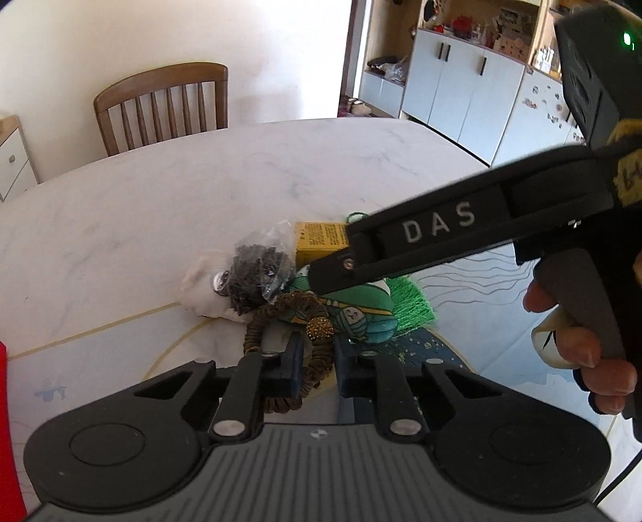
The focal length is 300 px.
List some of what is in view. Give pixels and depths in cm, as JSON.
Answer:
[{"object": "brown scrunchie", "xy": [289, 321], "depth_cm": 18.7}]

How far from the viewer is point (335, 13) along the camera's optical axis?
34.51 inches

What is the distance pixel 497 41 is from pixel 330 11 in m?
1.551

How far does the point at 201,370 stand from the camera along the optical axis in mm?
90

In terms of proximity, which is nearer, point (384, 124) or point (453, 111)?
point (384, 124)

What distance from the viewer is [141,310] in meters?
0.199

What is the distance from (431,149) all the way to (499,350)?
1.152ft

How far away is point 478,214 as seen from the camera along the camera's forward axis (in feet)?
0.248

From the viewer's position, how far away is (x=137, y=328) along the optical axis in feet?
0.616

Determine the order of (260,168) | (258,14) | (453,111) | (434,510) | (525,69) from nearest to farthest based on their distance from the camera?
1. (434,510)
2. (260,168)
3. (258,14)
4. (525,69)
5. (453,111)

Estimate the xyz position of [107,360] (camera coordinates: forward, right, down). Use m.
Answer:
(0.167, -0.149, 0.066)

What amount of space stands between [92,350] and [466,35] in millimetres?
2832

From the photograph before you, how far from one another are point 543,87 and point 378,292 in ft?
6.672

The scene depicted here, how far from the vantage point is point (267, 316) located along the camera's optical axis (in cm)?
18.1

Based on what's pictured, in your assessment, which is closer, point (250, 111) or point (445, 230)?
point (445, 230)

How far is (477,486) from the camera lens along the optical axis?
3.7 cm

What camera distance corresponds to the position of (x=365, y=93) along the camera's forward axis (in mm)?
2648

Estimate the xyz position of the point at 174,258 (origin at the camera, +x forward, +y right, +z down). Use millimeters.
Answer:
(236, -123, -7)
